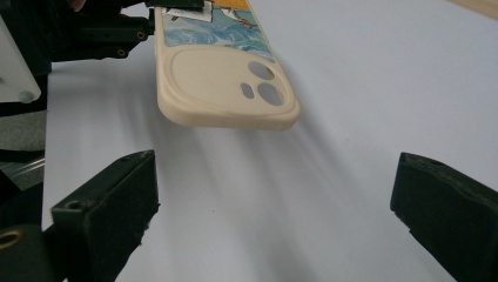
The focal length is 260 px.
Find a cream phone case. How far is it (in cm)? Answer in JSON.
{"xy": [226, 89], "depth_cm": 13.3}
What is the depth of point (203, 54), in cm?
14.9
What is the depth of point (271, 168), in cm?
21.3
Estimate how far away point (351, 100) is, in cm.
24.5
